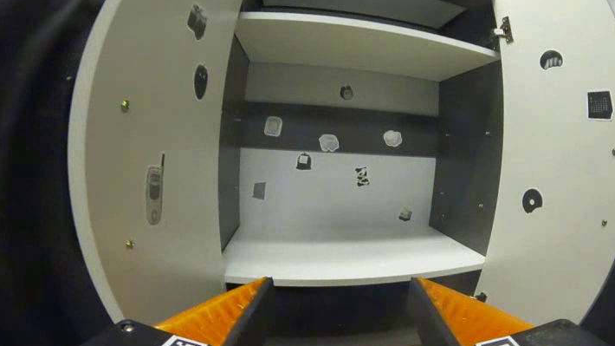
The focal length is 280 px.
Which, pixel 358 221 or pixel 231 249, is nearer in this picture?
pixel 231 249

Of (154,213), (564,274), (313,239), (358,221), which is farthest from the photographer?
(358,221)

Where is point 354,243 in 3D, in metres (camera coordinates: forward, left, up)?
(0.549, -0.094, -0.165)

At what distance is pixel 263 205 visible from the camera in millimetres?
648

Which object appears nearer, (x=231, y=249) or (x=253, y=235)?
(x=231, y=249)

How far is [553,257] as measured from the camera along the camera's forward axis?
25.4 centimetres

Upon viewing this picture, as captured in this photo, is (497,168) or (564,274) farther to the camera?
(497,168)

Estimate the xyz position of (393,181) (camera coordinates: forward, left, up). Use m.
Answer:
(0.654, -0.210, -0.025)

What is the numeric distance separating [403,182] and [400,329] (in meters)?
0.40

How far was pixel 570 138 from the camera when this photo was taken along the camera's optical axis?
0.784ft

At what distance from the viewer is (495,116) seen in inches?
16.30

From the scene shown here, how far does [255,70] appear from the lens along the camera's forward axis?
60.6cm

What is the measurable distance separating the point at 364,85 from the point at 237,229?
1.576 ft

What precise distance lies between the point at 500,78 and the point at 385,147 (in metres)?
0.33

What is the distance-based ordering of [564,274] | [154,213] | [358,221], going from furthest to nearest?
[358,221] > [564,274] > [154,213]

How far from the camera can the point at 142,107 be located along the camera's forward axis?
0.511 feet

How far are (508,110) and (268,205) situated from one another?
0.55 metres

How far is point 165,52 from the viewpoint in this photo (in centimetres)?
16.8

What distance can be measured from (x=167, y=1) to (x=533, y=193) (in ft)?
1.65

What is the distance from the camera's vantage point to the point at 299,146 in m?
0.63

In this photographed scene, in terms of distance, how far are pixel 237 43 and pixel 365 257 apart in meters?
0.50

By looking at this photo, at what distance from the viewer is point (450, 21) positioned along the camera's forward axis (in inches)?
20.48

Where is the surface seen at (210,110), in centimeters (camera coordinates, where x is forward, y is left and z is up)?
(30.3, 11.6, 8.0)
